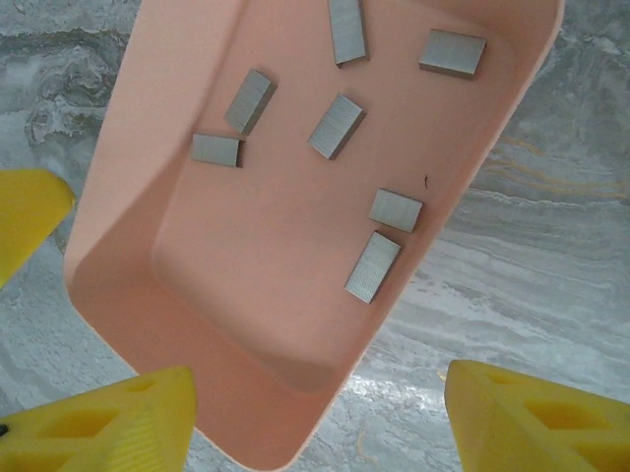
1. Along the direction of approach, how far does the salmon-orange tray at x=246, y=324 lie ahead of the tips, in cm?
Something like 7.9 centimetres.
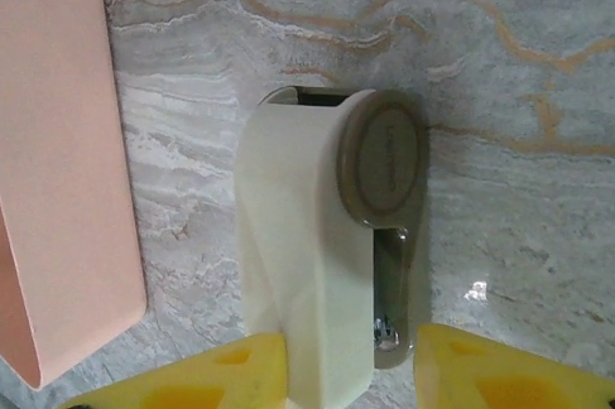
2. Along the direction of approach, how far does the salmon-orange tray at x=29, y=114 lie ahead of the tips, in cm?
Something like 7.3 centimetres.
